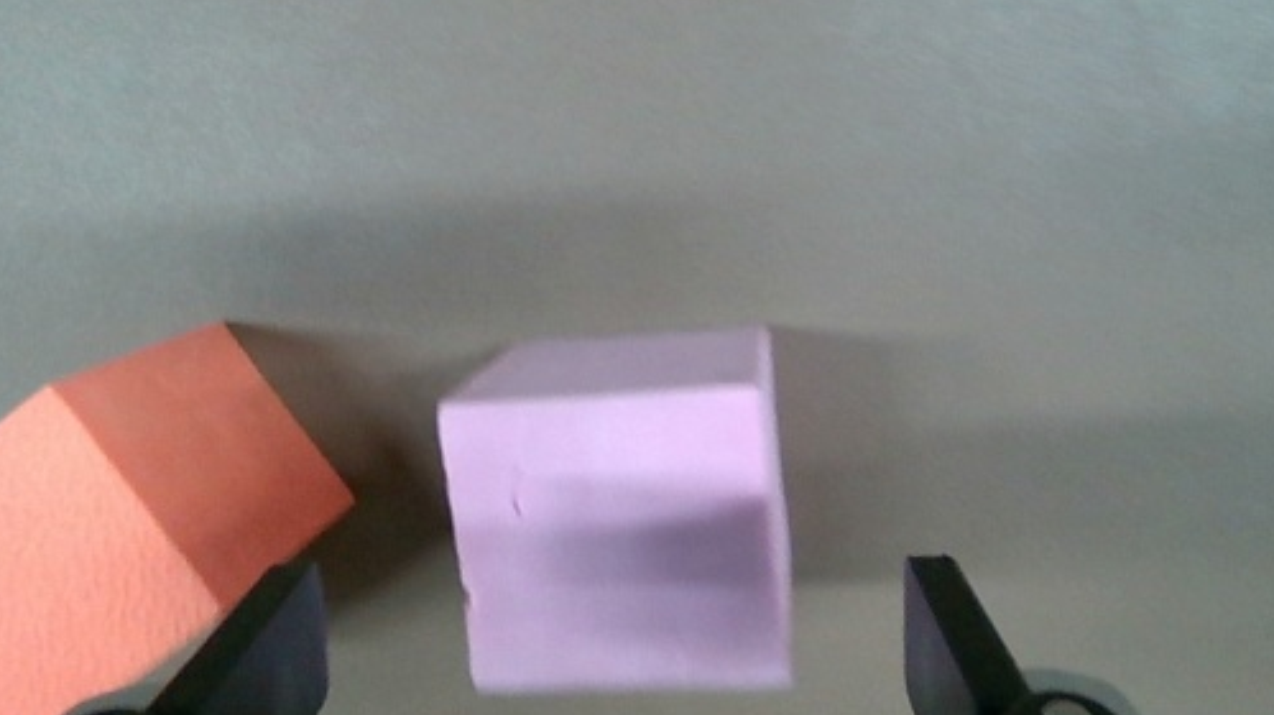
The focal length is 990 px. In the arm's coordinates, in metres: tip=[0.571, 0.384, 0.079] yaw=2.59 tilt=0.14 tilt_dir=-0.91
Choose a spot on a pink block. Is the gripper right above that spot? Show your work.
Pink block: pixel (619, 529)
Going straight down, the gripper lands at: (642, 514)
Offset right in the picture ≈ -0.005 m
Offset up in the picture ≈ -0.003 m
Picture right, in the arm's axes = (cos(yaw), sin(yaw)) = (cos(2.59), sin(2.59)) = (-0.852, 0.524)
Picture up, in the arm's axes = (-sin(yaw), cos(yaw)) = (-0.524, -0.852)
Move = offset right · picture right + offset up · picture up = -0.005 · (-0.852, 0.524) + (-0.003) · (-0.524, -0.852) = (0.006, 0.000) m
Goal = tip + move = (0.571, 0.384) + (0.006, 0.000) = (0.577, 0.384) m
Distance to move = √(0.006² + 0.000²) = 0.006 m
Lined up (within 0.02 m)? 0.006 < 0.02, so yes
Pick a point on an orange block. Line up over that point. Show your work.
Orange block: pixel (105, 545)
Going straight down, the gripper lands at: (642, 514)
Offset right in the picture ≈ -0.108 m
Offset up in the picture ≈ -0.007 m
Picture right, in the arm's axes = (cos(yaw), sin(yaw)) = (cos(2.59), sin(2.59)) = (-0.852, 0.524)
Picture up, in the arm's axes = (-sin(yaw), cos(yaw)) = (-0.524, -0.852)
Move = offset right · picture right + offset up · picture up = -0.108 · (-0.852, 0.524) + (-0.007) · (-0.524, -0.852) = (0.096, -0.051) m
Goal = tip + move = (0.571, 0.384) + (0.096, -0.051) = (0.667, 0.333) m
Distance to move = √(0.096² + (-0.051)²) = 0.109 m
Already lined up (within 0.02 m)? 0.109 ≥ 0.02, so no
